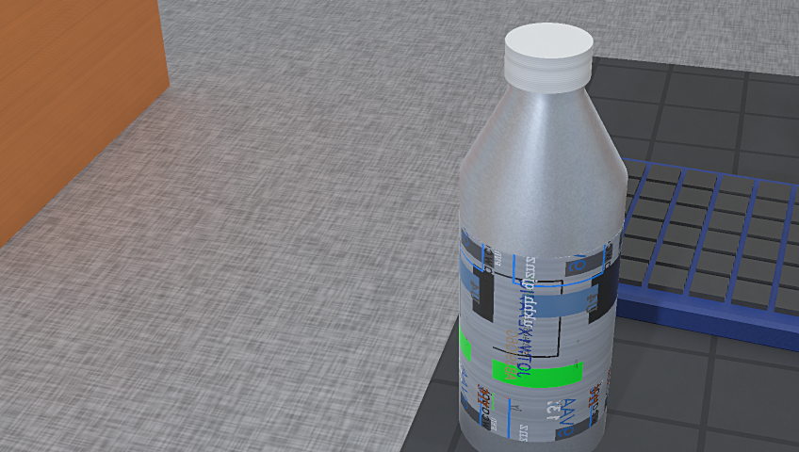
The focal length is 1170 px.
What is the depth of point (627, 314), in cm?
54.6
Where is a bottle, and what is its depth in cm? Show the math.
Position in the image: (539, 254)
Endpoints: (459, 237), (622, 237)
Apparent size = 622 - 459 = 163 px
Physical size: about 5.9 cm
Depth = focal length * physical size / apparent size = 1170 * 5.9 / 163 = 42.3 cm
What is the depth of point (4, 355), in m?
1.82
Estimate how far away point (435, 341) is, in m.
1.82
